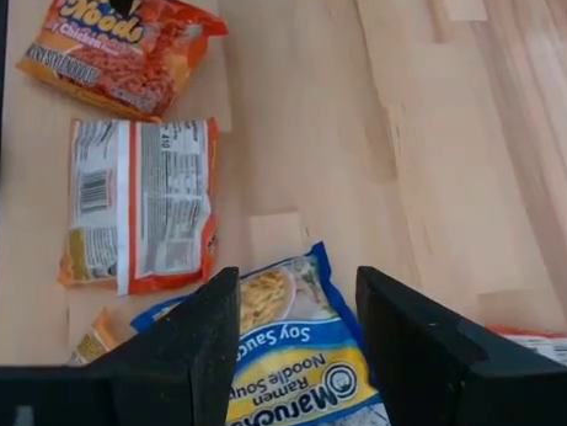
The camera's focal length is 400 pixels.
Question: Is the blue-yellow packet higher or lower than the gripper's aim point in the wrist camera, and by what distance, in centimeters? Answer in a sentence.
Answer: In the tool frame, the up-or-down offset from the tool line to the blue-yellow packet is 14.0 centimeters down.

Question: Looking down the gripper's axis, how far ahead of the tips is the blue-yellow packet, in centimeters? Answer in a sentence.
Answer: Along the tool axis, the blue-yellow packet sits beyond the tool tip by 10.5 centimeters.

